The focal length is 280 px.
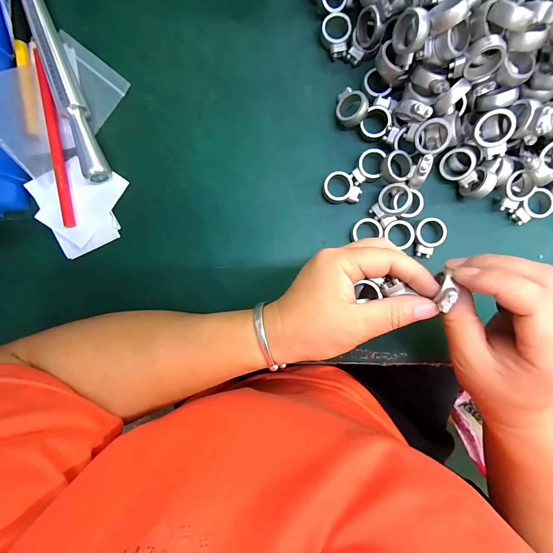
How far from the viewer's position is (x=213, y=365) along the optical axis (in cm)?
19.9

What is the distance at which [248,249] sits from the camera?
0.255 m

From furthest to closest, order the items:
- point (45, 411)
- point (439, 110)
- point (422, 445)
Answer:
point (422, 445)
point (439, 110)
point (45, 411)

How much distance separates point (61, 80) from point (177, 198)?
131 millimetres

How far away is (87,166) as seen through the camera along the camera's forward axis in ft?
0.780

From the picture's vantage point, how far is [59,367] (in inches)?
7.36

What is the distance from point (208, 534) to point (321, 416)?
12.0cm

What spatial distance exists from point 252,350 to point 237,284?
3.20 inches

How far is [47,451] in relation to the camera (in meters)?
0.131

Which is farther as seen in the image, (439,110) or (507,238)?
(507,238)

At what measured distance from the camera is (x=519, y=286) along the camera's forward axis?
5.79 inches

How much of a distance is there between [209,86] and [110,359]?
9.59 inches

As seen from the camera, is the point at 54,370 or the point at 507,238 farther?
the point at 507,238

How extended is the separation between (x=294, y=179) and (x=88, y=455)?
0.795 feet

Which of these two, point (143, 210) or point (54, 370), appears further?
point (143, 210)

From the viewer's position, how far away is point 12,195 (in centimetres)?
24.4

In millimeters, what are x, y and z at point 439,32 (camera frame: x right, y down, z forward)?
(116, -174, 198)

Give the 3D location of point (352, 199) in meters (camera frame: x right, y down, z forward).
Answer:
(0.067, -0.068, 0.245)

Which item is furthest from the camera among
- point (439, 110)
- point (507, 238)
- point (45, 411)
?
point (507, 238)

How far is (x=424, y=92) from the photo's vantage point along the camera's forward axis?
223 millimetres

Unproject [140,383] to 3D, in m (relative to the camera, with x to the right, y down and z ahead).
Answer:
(-0.093, 0.074, 0.192)

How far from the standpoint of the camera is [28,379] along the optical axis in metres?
0.166

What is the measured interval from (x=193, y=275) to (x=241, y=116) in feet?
0.495
